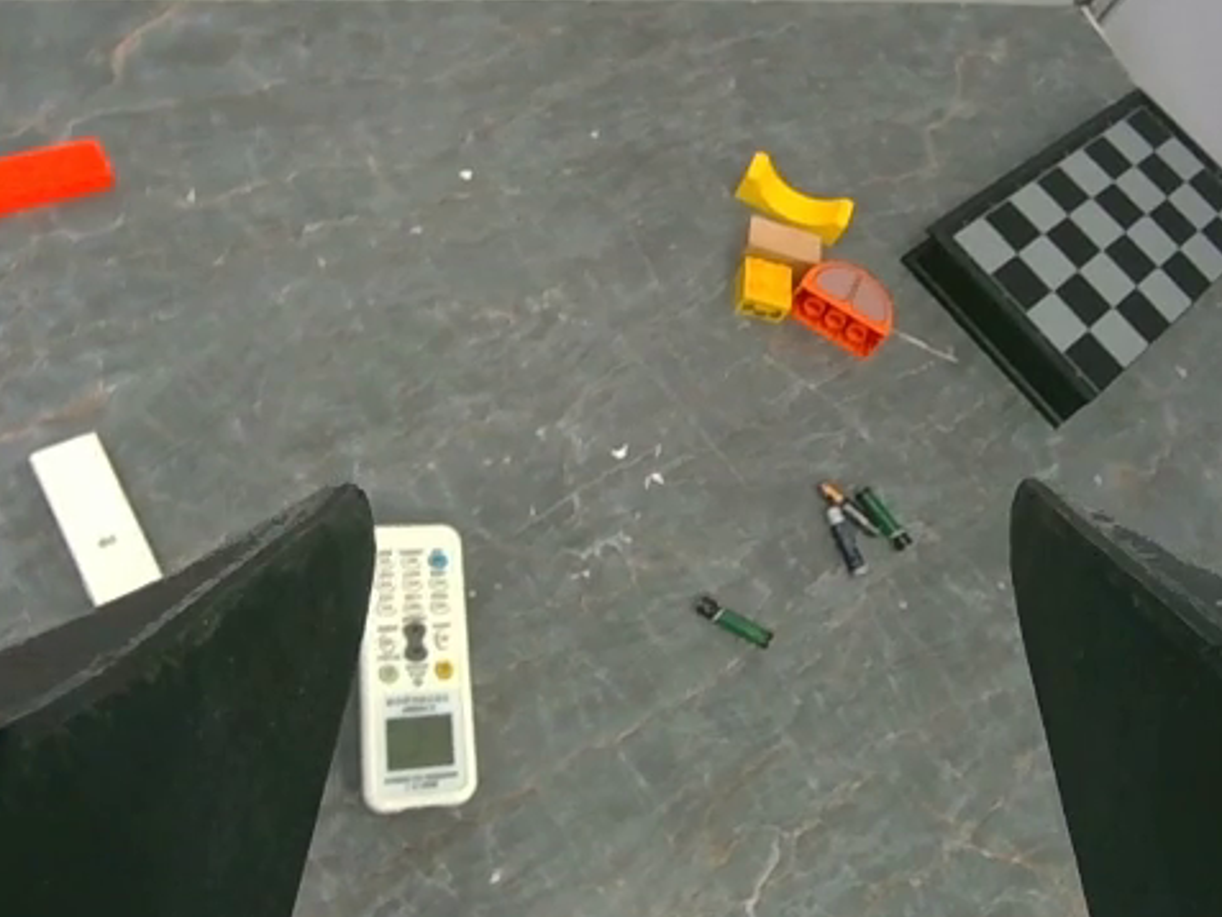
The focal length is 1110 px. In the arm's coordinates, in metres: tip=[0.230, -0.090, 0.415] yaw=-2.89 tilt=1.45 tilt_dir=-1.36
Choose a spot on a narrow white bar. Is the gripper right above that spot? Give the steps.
Narrow white bar: pixel (75, 477)
Spot straight below the gripper: (386, 882)
Gap right in the image ≈ -0.162 m
Gap up in the image ≈ 0.156 m
Image right, in the arm's axes = (cos(yaw), sin(yaw)) = (cos(-2.89), sin(-2.89)) = (-0.969, -0.249)
Image up, in the arm's axes = (-sin(yaw), cos(yaw)) = (0.249, -0.969)
Move = gap right · image right + gap up · image up = -0.162 · (-0.969, -0.249) + 0.156 · (0.249, -0.969) = (0.196, -0.111) m
Goal = tip + move = (0.230, -0.090) + (0.196, -0.111) = (0.426, -0.201) m
Length of the move = √(0.196² + (-0.111)²) = 0.225 m
Lined up (within 0.02 m)? 0.225 ≥ 0.02, so no
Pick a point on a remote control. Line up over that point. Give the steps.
Remote control: pixel (416, 667)
Spot straight below the gripper: (386, 882)
Gap right in the image ≈ -0.001 m
Gap up in the image ≈ 0.087 m
Image right, in the arm's axes = (cos(yaw), sin(yaw)) = (cos(-2.89), sin(-2.89)) = (-0.969, -0.249)
Image up, in the arm's axes = (-sin(yaw), cos(yaw)) = (0.249, -0.969)
Move = gap right · image right + gap up · image up = -0.001 · (-0.969, -0.249) + 0.087 · (0.249, -0.969) = (0.023, -0.084) m
Goal = tip + move = (0.230, -0.090) + (0.023, -0.084) = (0.253, -0.174) m
Length of the move = √(0.023² + (-0.084)²) = 0.087 m
Lined up before the move (within 0.02 m)? 0.087 ≥ 0.02, so no
